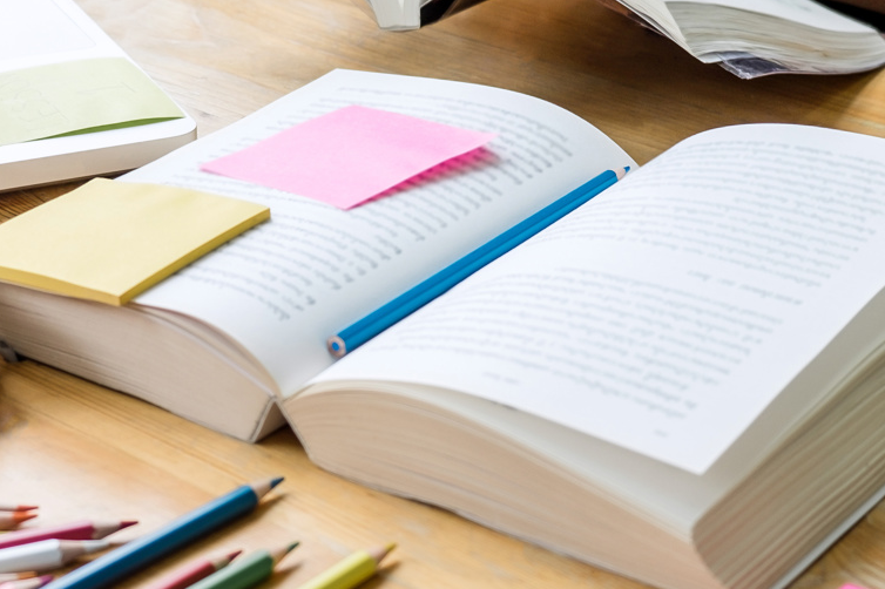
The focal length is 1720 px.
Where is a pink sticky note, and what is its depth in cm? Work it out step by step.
Location: (348, 154)
Opposite edges: (205, 170), (492, 139)
Span in pixels = √((492 − 205)² + (170 − 139)²) = 289 px
True span ≈ 9.8 cm
Depth = focal length × true span ÷ span in pixels = 1720 × 9.8 ÷ 289 = 58.3 cm
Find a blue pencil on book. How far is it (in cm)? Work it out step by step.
Location: (465, 266)
Opposite edges: (330, 351), (621, 173)
Span in pixels = √((621 − 330)² + (351 − 173)²) = 341 px
True span ≈ 10.3 cm
Depth = focal length × true span ÷ span in pixels = 1720 × 10.3 ÷ 341 = 52.0 cm
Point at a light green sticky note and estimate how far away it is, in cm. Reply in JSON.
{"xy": [61, 100], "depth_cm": 67.0}
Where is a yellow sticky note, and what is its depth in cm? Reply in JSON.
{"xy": [105, 239], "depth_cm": 52.7}
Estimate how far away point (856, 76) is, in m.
0.757
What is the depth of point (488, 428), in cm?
43.4
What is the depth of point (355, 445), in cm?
47.2
